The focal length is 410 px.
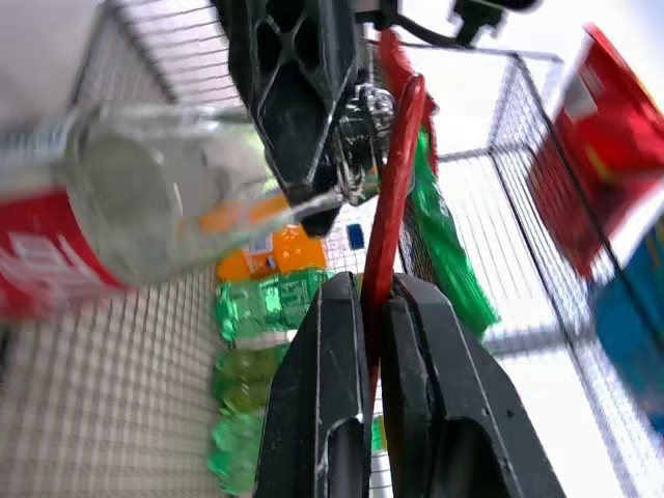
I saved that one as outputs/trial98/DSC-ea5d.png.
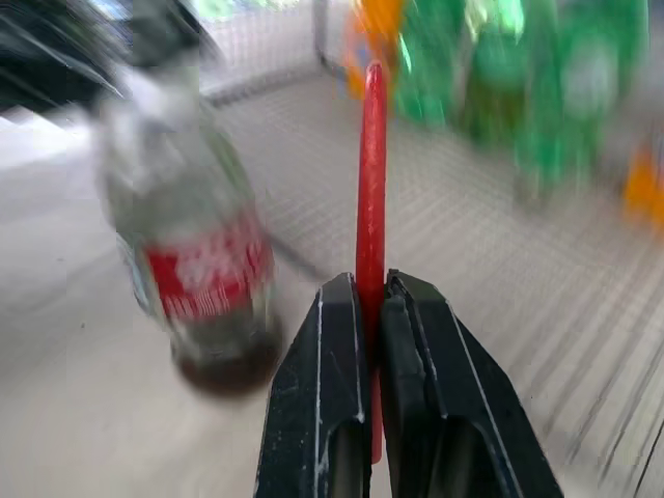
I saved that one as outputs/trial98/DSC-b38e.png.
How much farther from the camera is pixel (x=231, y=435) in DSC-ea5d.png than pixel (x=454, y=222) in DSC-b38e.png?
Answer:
4.7 cm
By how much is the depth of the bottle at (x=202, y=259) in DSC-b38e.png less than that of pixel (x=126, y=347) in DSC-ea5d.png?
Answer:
10.5 cm
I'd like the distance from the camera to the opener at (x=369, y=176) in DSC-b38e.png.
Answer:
8.4 cm
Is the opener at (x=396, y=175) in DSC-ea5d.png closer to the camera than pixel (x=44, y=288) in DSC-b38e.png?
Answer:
yes
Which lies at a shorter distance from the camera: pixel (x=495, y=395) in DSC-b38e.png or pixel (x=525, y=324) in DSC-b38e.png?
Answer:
pixel (x=495, y=395) in DSC-b38e.png
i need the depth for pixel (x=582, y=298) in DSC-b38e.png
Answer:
25.8 cm
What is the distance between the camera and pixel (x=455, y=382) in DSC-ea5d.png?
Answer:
6.1 cm
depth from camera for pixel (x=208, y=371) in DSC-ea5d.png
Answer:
36.0 cm
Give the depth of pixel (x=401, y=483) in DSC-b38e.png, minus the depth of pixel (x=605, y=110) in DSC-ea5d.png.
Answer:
-25.4 cm
